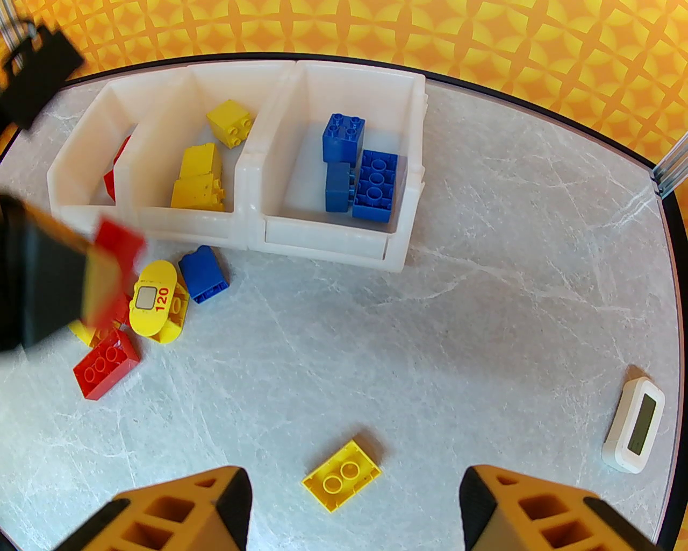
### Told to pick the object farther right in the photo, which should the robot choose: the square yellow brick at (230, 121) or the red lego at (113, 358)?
The square yellow brick.

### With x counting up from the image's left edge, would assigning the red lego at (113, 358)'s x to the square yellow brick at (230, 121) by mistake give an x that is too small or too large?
Too small.

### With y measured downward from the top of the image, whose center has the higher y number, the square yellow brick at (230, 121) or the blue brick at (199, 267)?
The blue brick.

